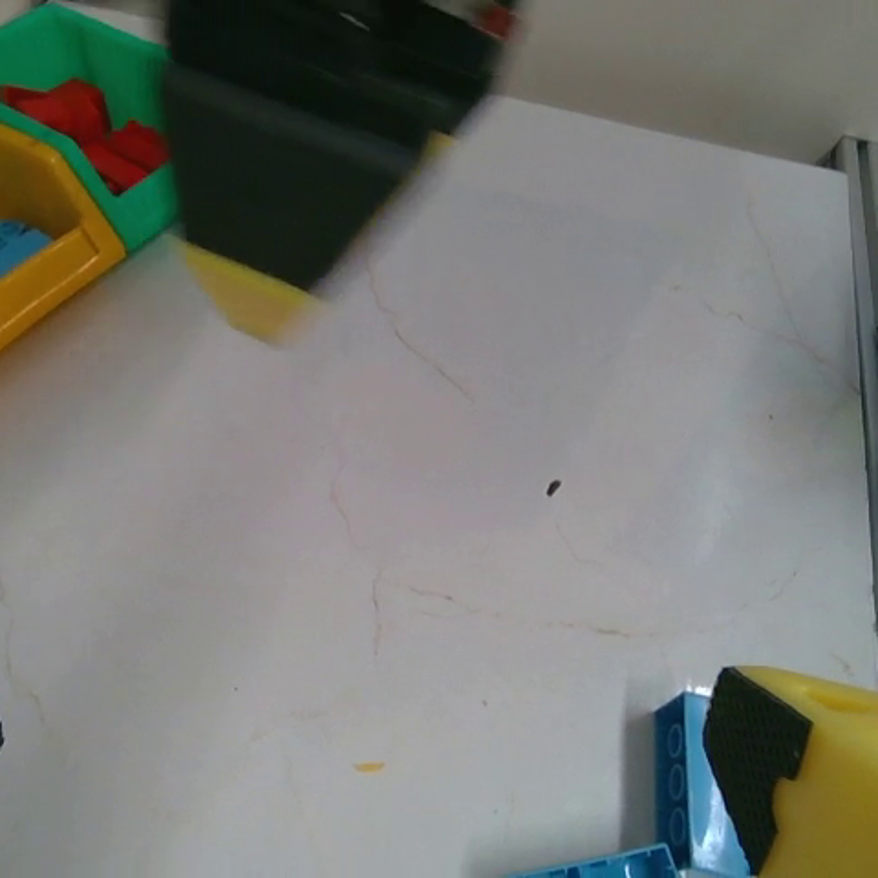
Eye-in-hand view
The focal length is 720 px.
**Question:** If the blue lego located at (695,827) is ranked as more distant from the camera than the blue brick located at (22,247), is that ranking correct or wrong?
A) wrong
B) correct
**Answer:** A)

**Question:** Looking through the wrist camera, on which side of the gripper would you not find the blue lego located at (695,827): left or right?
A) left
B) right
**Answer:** A)

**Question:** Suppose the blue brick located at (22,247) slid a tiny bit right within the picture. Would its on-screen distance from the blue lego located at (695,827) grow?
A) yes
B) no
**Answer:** B)

